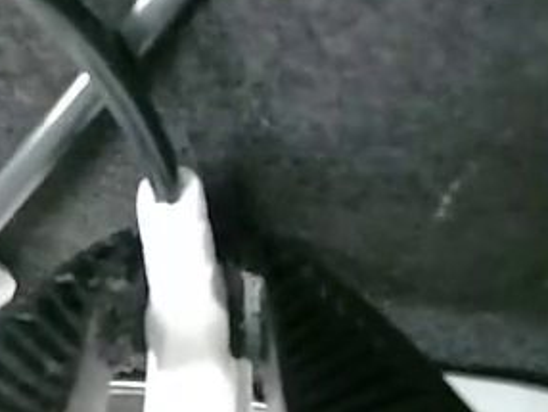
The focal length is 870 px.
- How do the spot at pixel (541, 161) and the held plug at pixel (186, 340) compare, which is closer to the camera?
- the spot at pixel (541, 161)
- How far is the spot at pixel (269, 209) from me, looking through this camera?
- approximately 11.4 centimetres
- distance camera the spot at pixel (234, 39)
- approximately 9.4 centimetres
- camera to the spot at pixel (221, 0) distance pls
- approximately 9.1 centimetres
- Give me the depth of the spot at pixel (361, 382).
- approximately 10.0 centimetres
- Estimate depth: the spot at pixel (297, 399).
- approximately 9.7 centimetres
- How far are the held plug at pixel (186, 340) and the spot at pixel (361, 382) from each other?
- approximately 2.8 centimetres
